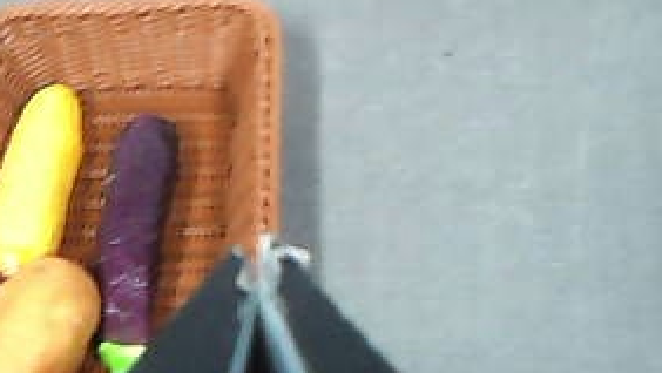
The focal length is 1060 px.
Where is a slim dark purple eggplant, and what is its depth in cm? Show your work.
Location: (144, 163)
Edges: (110, 371), (151, 116)
Size in the image = √((151 − 110)² + (371 − 116)²) = 258 px
Physical size ≈ 14.9 cm
Depth = focal length × physical size / size in the image = 1060 × 14.9 / 258 = 61.2 cm
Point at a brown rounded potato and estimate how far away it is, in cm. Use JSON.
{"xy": [19, 350], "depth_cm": 50.7}
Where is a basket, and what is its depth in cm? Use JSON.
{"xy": [196, 62], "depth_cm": 67.4}
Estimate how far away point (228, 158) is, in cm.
64.7
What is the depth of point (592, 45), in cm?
69.4
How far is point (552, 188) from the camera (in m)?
0.627
